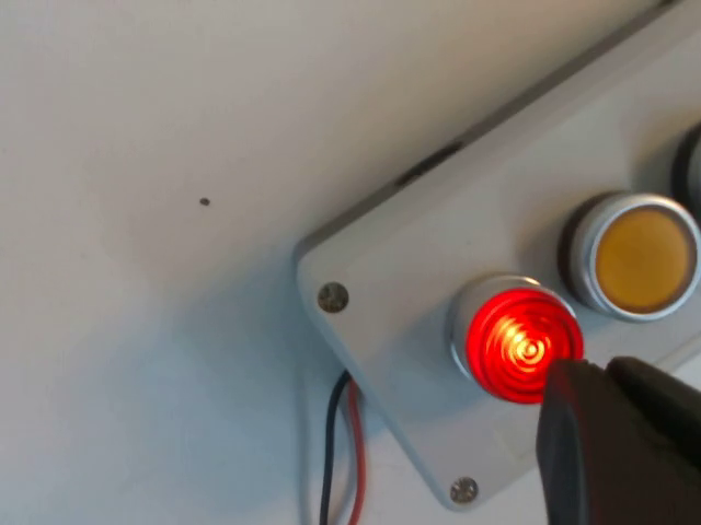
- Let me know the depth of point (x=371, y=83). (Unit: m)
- about 0.210 meters
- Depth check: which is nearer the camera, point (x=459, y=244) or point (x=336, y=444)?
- point (x=459, y=244)
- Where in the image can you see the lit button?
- (x=523, y=343)
